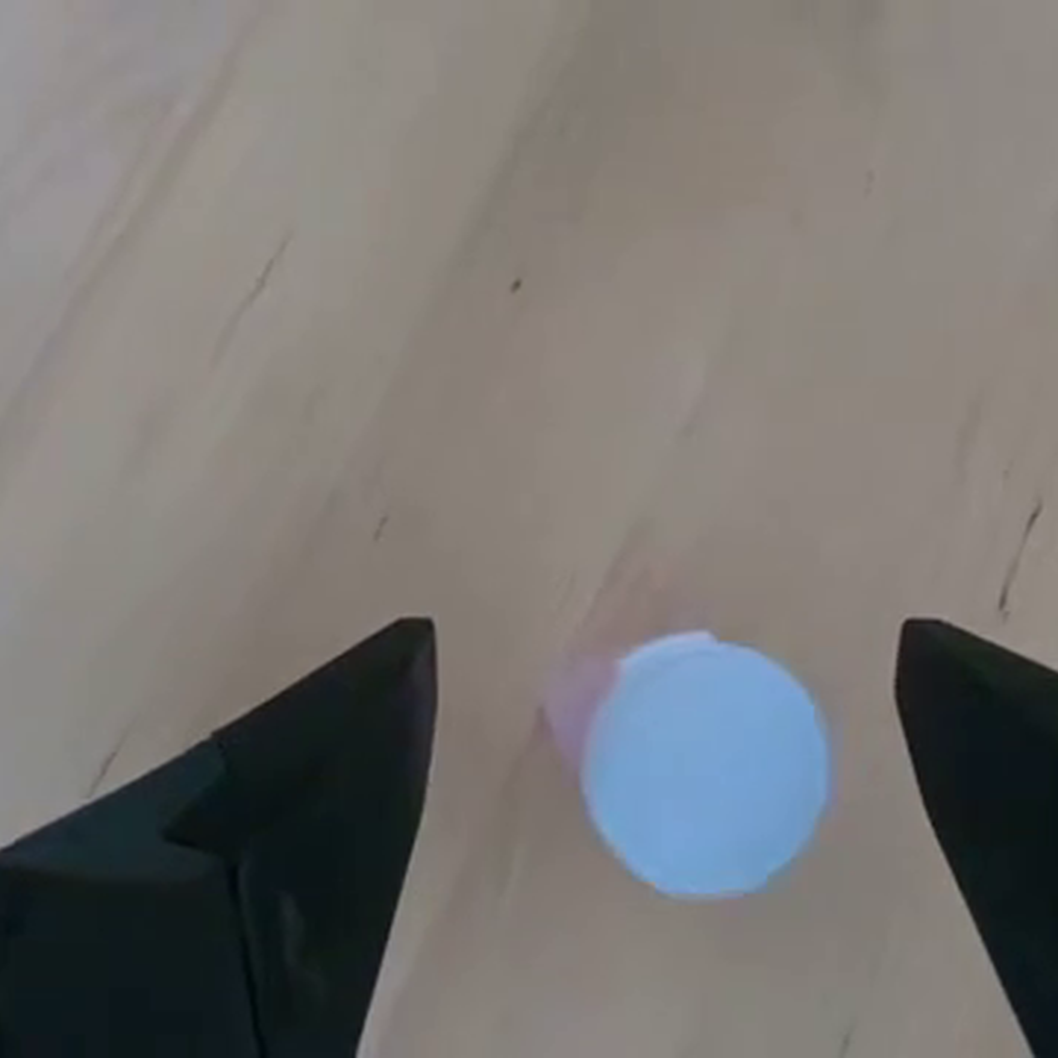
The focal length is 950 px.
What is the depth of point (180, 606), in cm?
15.2
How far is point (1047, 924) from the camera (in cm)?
8.0
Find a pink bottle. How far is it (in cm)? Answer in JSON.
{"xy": [703, 756], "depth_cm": 10.0}
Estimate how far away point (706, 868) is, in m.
0.098
